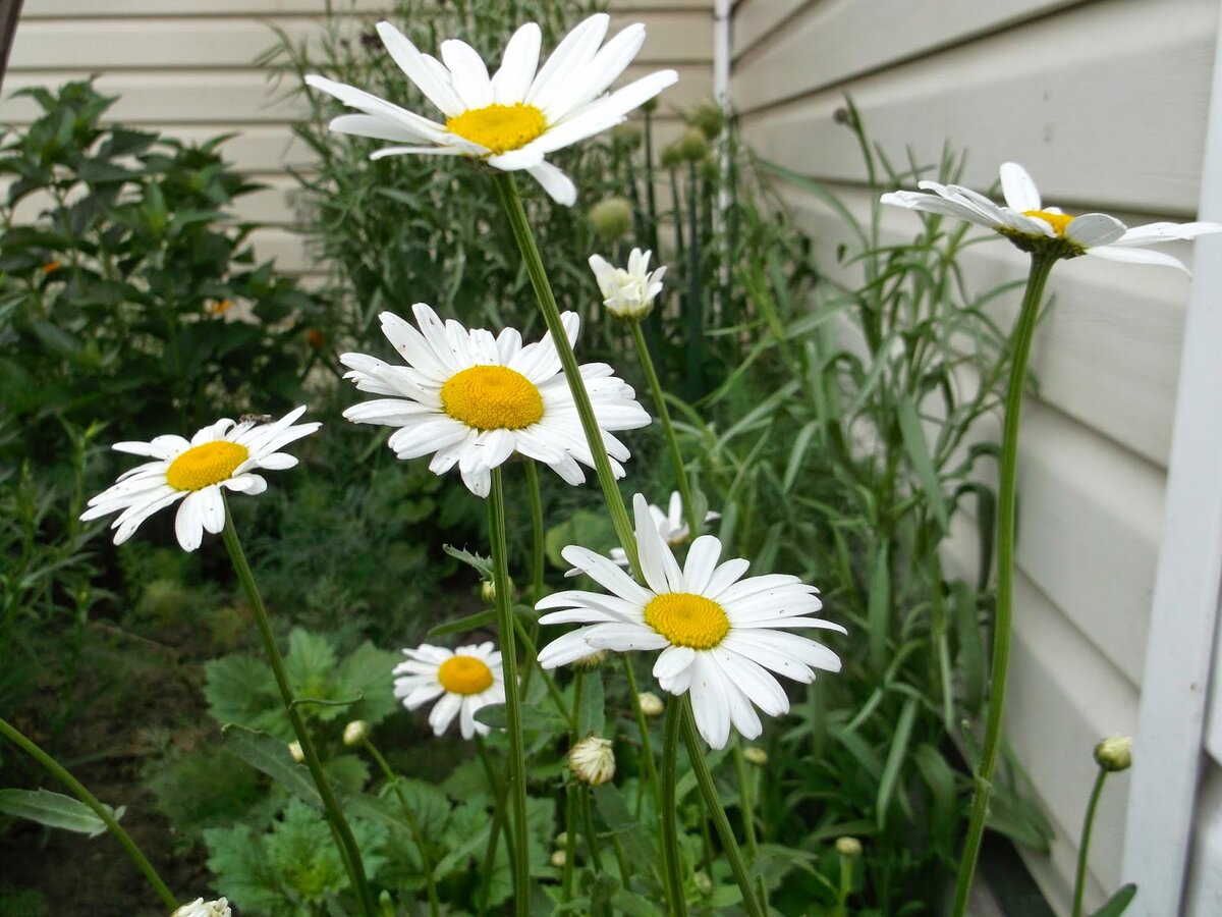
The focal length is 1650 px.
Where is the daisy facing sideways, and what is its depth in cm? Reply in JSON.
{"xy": [503, 98], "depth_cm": 34.2}
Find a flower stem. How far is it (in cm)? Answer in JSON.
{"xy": [567, 359], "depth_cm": 32.5}
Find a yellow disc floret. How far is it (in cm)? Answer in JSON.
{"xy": [491, 398], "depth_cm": 36.7}
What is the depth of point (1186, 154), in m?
0.498
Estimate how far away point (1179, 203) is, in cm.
50.3
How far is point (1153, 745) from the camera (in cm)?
52.2
